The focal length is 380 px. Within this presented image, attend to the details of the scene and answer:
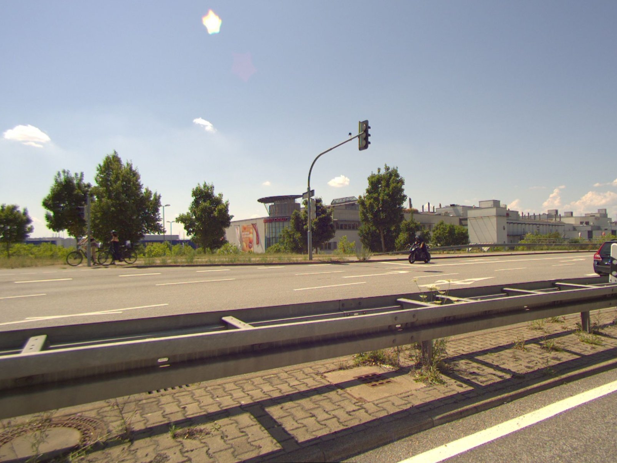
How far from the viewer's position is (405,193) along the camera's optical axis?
34.7 meters

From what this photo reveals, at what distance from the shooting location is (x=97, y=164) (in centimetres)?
3038

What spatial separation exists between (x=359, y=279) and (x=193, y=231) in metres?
29.2

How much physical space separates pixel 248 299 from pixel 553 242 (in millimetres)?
44893

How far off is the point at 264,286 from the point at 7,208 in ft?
153

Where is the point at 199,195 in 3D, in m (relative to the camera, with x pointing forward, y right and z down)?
(39.00, -11.09, -3.58)

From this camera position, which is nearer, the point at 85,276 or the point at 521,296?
the point at 521,296

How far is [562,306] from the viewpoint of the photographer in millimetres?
4708

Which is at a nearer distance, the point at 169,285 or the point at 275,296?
the point at 275,296

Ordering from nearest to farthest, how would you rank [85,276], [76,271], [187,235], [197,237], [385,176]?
[85,276]
[76,271]
[385,176]
[197,237]
[187,235]

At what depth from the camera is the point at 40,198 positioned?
3497 centimetres

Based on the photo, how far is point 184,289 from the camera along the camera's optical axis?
10.1m

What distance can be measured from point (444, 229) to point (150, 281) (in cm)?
4922

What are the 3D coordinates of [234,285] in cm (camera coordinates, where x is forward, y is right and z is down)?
(1063, -205, 144)

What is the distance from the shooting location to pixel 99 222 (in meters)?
30.1

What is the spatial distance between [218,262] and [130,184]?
603 inches

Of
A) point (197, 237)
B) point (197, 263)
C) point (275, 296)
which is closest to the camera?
point (275, 296)

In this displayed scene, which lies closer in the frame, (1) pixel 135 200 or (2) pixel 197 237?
(1) pixel 135 200

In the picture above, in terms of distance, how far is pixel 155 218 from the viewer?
32.1 m

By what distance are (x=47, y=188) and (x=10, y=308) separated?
33.8m

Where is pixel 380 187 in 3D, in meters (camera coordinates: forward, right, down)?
(34.38, 6.57, -3.85)

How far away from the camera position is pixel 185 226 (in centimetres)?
3872

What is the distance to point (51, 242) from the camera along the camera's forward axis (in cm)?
6077
